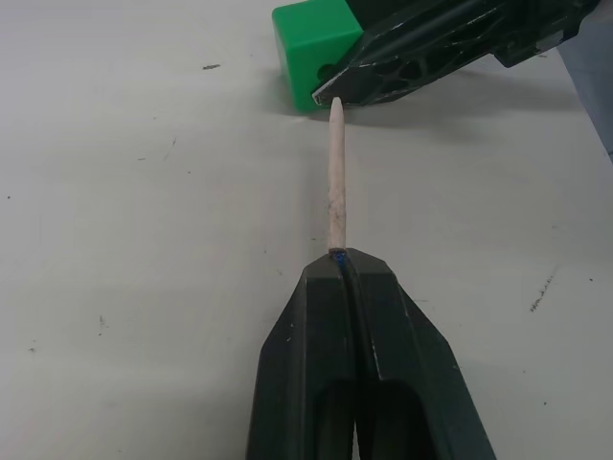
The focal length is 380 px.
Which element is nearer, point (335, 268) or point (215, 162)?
point (335, 268)

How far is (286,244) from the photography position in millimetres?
117

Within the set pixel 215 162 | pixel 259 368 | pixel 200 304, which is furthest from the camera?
pixel 215 162

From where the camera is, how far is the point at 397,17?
0.409ft

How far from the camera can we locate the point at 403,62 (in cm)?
12.7

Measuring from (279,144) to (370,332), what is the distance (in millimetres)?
97

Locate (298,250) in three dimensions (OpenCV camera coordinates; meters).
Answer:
(-0.003, 0.006, 0.116)

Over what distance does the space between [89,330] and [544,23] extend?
173mm

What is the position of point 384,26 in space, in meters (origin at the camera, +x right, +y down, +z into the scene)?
(0.026, -0.068, 0.125)

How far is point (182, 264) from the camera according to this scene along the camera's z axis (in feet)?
0.373

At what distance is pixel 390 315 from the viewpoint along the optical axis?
0.215 feet

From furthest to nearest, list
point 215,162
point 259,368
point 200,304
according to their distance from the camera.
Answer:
1. point 215,162
2. point 200,304
3. point 259,368

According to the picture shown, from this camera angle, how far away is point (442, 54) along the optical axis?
127mm

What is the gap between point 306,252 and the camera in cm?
11.5

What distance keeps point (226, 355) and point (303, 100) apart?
98 millimetres

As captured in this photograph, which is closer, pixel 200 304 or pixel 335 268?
pixel 335 268

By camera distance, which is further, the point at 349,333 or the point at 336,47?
the point at 336,47

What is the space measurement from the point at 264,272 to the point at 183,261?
0.025 m

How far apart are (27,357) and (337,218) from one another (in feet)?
0.301

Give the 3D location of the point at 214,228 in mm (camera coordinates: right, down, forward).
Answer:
(-30, 0, 121)

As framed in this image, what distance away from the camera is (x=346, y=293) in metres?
0.072

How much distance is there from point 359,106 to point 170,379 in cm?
11.8

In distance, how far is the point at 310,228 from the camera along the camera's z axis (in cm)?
12.0
